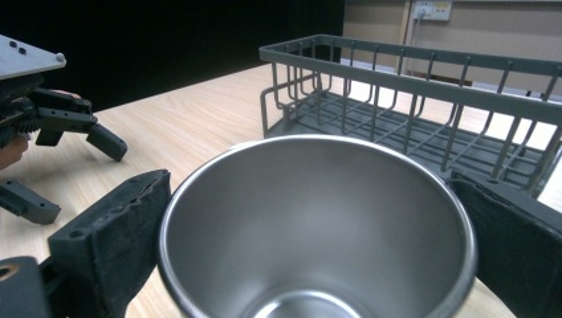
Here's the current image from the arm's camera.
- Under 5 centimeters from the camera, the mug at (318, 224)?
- no
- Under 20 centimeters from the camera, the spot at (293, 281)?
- yes
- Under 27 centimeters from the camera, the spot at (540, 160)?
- yes
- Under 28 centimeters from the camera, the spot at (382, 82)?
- yes
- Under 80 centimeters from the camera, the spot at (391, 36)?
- no
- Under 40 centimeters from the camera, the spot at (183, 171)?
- yes
